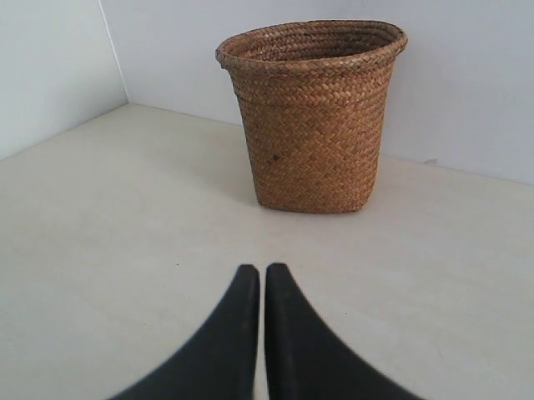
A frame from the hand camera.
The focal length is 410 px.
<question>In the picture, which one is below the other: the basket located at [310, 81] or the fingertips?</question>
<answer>the fingertips</answer>
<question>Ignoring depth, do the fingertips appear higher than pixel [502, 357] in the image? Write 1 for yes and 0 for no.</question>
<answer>1</answer>
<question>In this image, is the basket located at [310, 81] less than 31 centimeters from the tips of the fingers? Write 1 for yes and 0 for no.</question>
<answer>0</answer>
